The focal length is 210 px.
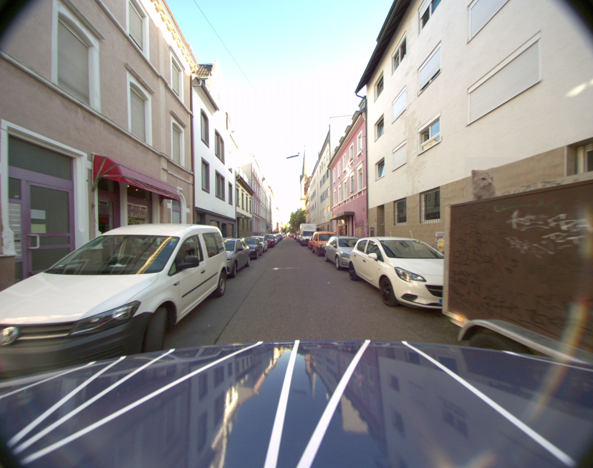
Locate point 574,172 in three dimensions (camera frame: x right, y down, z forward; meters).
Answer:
(6.00, -1.37, 4.51)

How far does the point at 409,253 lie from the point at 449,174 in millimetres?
4232

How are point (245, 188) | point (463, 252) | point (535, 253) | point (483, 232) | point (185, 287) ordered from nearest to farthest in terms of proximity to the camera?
point (535, 253) → point (483, 232) → point (463, 252) → point (185, 287) → point (245, 188)

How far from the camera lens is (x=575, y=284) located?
1561mm

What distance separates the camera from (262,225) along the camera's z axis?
1795 inches

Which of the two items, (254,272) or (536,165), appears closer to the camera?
(536,165)

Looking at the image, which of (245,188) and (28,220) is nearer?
(28,220)

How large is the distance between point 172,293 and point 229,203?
18.2 meters

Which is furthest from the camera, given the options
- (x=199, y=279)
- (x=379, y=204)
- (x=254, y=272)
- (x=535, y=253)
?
(x=379, y=204)

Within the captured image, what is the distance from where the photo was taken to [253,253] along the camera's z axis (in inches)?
515

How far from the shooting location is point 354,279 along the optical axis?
21.8ft

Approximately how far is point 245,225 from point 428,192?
887 inches

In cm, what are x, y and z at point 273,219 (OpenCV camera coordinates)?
(-895, -615, 7681)

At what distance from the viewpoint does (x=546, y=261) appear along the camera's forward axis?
175 centimetres

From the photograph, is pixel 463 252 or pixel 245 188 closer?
pixel 463 252

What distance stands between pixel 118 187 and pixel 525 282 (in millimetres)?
10096

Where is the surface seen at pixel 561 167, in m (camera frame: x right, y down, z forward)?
(5.86, -1.53, 4.63)

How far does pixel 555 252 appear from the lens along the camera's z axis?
66.6 inches

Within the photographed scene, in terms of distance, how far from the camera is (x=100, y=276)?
11.0 feet

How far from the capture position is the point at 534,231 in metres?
1.83

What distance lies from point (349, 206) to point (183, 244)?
18.6m

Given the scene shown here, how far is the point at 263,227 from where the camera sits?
48191 millimetres

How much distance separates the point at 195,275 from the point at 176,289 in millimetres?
732
